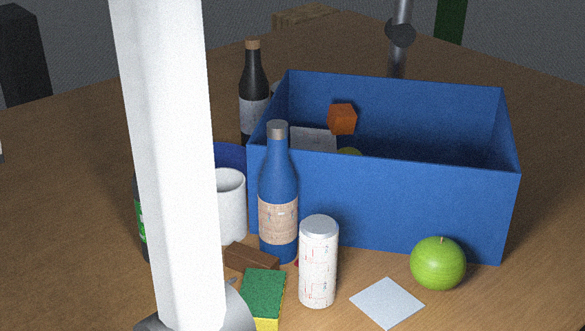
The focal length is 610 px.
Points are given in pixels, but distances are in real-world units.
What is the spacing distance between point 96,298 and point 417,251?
46.9cm

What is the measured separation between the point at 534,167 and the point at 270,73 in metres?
0.702

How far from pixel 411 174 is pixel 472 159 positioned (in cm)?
34.6

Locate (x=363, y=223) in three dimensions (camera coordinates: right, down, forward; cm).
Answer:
(11.1, 9.1, 95.9)

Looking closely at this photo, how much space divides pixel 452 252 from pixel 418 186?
107mm

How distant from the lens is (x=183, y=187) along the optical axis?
0.466 m

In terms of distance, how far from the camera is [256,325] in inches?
32.55

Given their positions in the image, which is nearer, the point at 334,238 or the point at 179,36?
the point at 179,36

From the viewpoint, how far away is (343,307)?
872 millimetres

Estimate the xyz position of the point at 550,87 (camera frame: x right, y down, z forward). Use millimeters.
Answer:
(640, -195, 1521)

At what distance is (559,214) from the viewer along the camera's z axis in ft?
3.501

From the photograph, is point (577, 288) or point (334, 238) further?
point (577, 288)

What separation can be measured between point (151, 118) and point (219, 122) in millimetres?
922

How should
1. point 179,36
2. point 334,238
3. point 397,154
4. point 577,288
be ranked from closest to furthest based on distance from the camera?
point 179,36, point 334,238, point 577,288, point 397,154

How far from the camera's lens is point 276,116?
1105 millimetres

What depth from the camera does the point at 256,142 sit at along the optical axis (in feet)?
3.192

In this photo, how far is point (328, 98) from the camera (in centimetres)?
118.7

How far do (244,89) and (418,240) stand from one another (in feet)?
1.466

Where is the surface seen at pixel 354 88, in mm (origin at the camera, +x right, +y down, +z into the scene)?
(118, -146, 1165)

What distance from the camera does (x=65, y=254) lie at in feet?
3.179

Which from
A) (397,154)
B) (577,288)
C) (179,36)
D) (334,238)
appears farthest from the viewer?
(397,154)

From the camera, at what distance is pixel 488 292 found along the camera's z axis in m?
0.901
